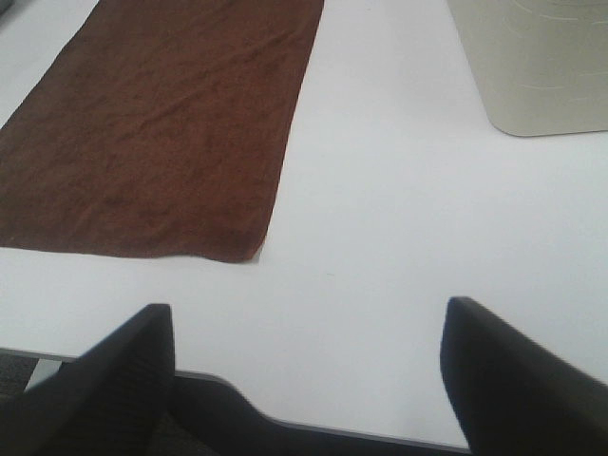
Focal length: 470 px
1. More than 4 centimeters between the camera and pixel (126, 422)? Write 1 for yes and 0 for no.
1
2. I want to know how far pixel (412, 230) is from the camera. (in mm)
414 millimeters
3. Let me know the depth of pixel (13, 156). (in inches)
19.9 inches
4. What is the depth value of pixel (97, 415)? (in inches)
3.1 inches
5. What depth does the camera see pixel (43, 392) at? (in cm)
7.9 centimeters
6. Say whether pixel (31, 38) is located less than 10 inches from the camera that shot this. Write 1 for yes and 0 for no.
0
